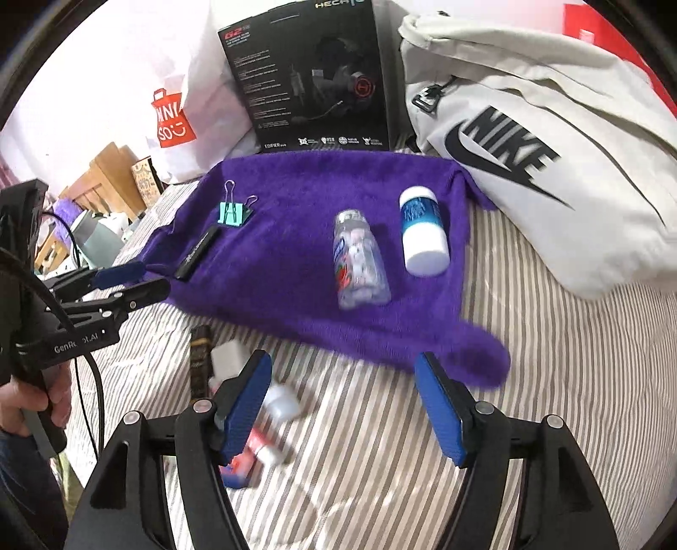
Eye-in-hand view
1. Figure out whether pixel (147, 424) or pixel (142, 310) is nearer the camera.
pixel (147, 424)
2. What's the z-distance of pixel (303, 279) from the camera? No need to be exact.
Somewhere near 226 millimetres.
3. How far does the camera sit from pixel (496, 394)? No need to be exact.
Somewhere near 150 millimetres.
4. Report the depth value at pixel (185, 113). No need to be exact.
About 251 millimetres from the camera.
5. What's the additional depth of pixel (300, 172) compared with pixel (240, 427)? No need to be exact.
That's about 224 millimetres.
6. Give an estimate of the distance between pixel (300, 172) and pixel (303, 279). No need to be exact.
It comes to 155 millimetres.
